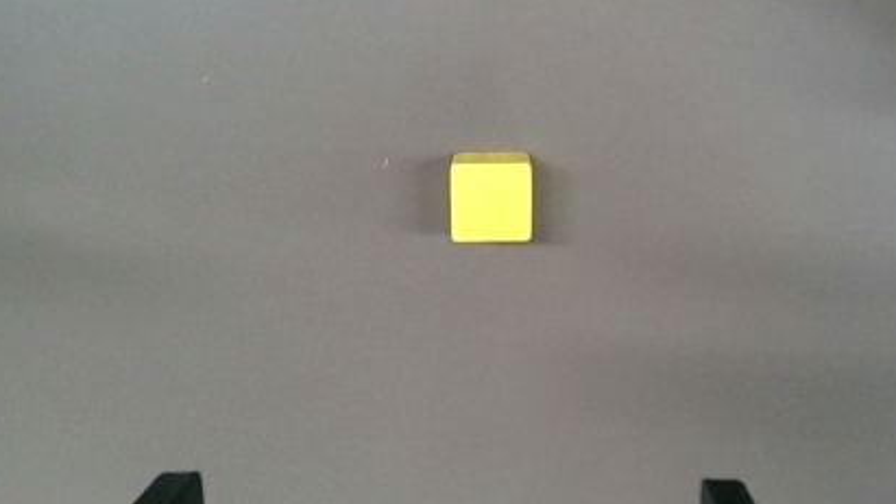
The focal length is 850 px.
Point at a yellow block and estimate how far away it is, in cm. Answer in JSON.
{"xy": [493, 184], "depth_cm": 51.2}
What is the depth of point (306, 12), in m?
0.55
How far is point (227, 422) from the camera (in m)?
0.60
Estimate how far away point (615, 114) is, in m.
0.56
